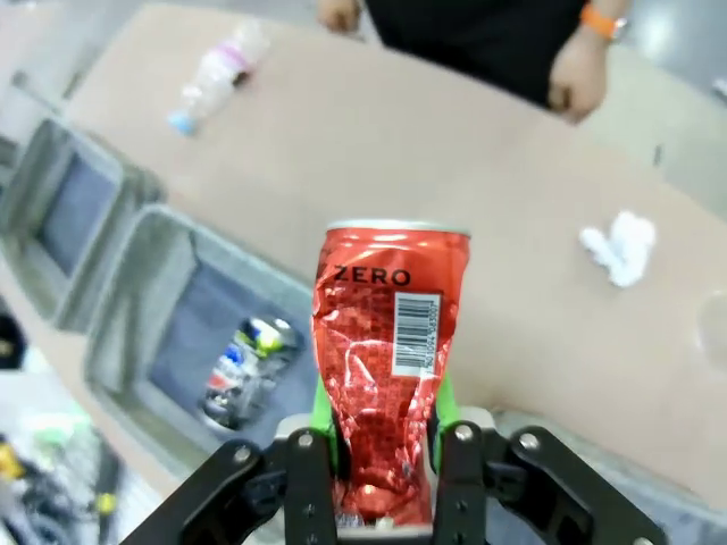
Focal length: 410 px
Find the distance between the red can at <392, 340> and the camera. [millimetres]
~113 mm
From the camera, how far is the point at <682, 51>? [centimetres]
~110.5 cm
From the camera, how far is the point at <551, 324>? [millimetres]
~347 mm
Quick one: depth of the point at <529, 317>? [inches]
~13.9 in
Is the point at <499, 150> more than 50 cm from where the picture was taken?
no
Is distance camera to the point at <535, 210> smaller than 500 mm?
yes
